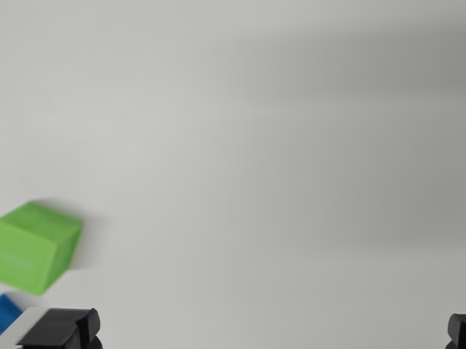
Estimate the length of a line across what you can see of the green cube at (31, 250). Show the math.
True size ~ 7.8 cm
Endpoints: (18, 289), (47, 206)
Size in the image = sqrt((47 - 18)**2 + (289 - 206)**2) = 88 px
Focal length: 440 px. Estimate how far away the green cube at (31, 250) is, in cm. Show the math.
Distance from the camera = focal length * true size / size in the image = 440 * 7.8 / 88 = 39.0 cm
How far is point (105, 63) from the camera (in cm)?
37.3
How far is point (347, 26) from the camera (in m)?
0.367
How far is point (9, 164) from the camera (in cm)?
39.8
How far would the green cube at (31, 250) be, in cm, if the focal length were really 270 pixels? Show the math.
Distance from the camera = focal length * true size / size in the image = 270 * 7.8 / 88 = 23.9 cm
